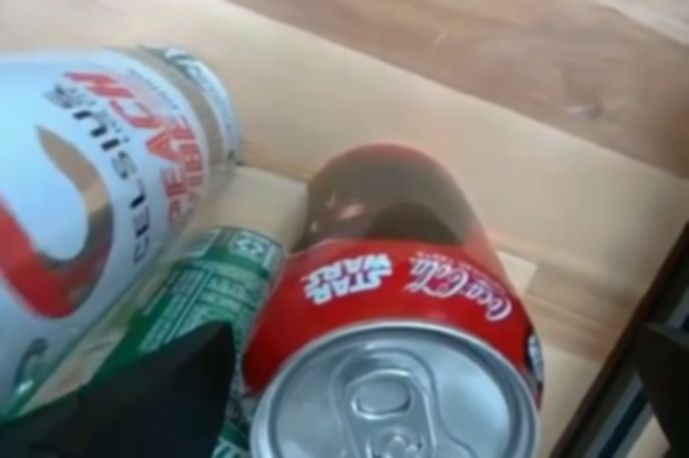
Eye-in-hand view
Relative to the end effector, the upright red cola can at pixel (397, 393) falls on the left.
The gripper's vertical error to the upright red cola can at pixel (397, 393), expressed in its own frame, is 0.7 cm down.
